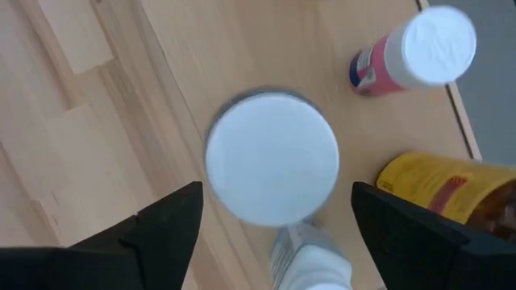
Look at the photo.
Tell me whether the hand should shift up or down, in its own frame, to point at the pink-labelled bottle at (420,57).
up
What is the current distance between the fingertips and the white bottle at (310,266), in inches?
2.7 in
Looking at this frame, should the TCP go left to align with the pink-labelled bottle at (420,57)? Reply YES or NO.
NO
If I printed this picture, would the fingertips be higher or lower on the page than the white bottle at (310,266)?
higher
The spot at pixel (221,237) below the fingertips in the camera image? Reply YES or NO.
YES
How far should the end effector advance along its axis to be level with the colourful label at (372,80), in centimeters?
8.0 cm
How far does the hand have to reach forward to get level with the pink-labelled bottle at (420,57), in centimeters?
4.4 cm
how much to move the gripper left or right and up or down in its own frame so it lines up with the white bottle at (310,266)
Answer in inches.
0.8 in right, 2.4 in down
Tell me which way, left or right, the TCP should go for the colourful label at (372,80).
right
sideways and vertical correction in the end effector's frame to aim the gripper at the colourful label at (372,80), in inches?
2.6 in right, 1.4 in up
